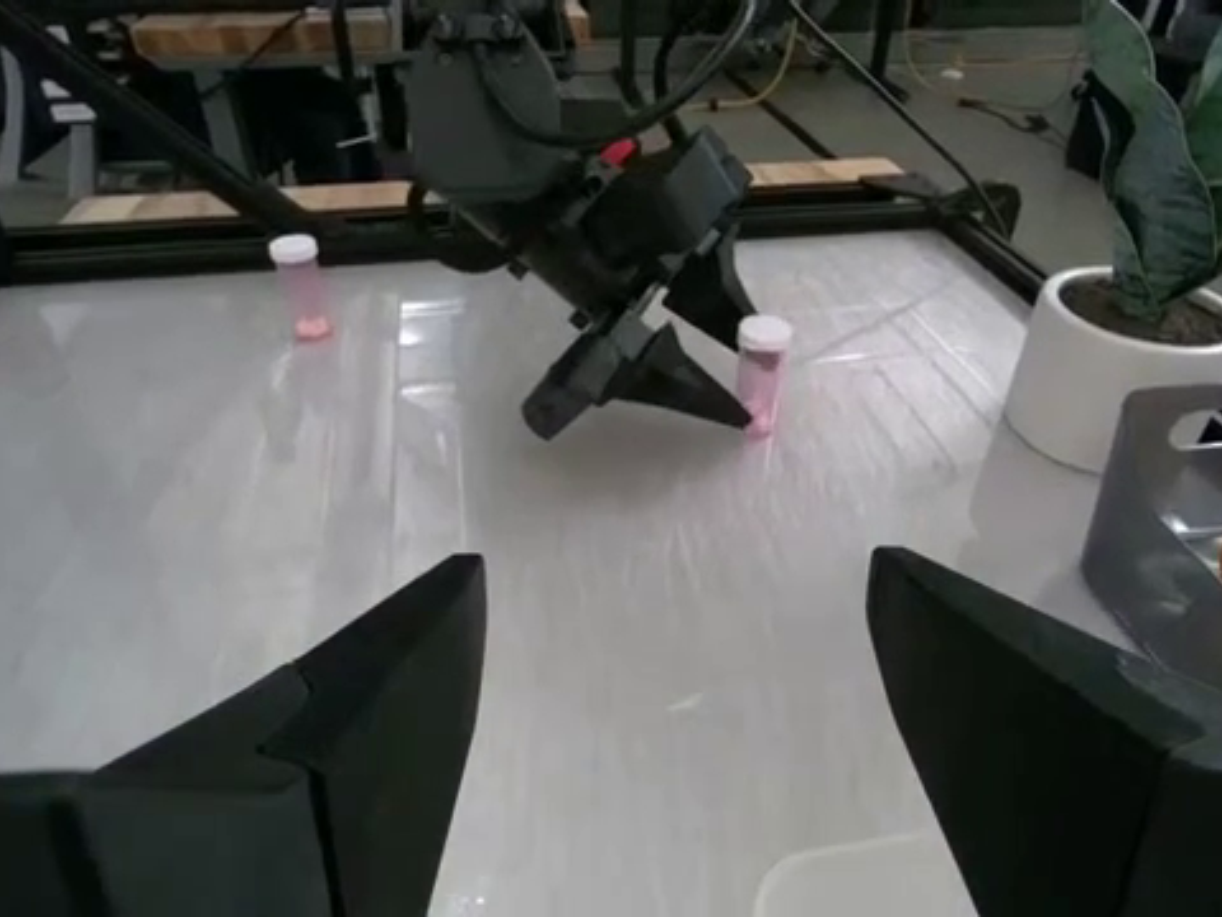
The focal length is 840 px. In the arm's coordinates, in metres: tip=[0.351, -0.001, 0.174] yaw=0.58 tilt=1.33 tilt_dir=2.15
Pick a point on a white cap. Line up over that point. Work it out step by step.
White cap: at (765, 332)
Spot straight below the gripper: below the image
Offset right in the image ≈ 0.063 m
Offset up in the image ≈ 0.298 m
Image right, in the arm's axes = (cos(yaw), sin(yaw)) = (cos(0.58), sin(0.58)) = (0.836, 0.548)
Image up, in the arm's axes = (-sin(yaw), cos(yaw)) = (-0.548, 0.836)
Move = offset right × image right + offset up × image up = 0.063 × (0.836, 0.548) + 0.298 × (-0.548, 0.836) = (-0.111, 0.284) m
Target = tip + move = (0.351, -0.001) + (-0.111, 0.284) = (0.240, 0.283) m
Distance to move = √((-0.111)² + 0.284²) = 0.305 m
Lined up already (within 0.02 m)? 0.305 ≥ 0.02, so no
